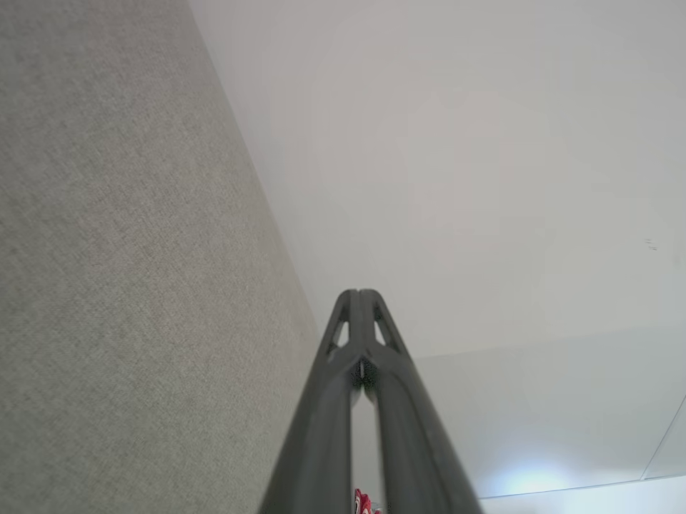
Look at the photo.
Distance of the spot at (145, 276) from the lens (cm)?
Maybe 21.0 centimeters.
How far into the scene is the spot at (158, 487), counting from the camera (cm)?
It's about 19.9 centimeters away.
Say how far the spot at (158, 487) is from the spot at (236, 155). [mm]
About 289 millimeters apart.
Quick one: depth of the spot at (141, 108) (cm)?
Around 23.2 centimeters.
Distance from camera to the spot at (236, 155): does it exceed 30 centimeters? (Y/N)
Y
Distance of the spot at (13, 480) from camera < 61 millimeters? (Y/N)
N
